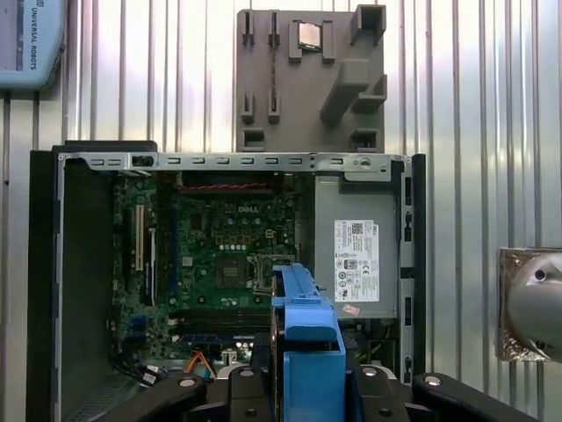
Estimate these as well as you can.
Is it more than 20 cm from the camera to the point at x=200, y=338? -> yep
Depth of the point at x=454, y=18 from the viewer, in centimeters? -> 50.7 cm
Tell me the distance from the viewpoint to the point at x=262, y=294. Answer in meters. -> 0.469 m
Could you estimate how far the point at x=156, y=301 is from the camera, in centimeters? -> 40.5 cm
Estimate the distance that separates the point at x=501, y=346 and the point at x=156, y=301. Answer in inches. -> 18.8 in
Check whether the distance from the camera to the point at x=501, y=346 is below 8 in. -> nope
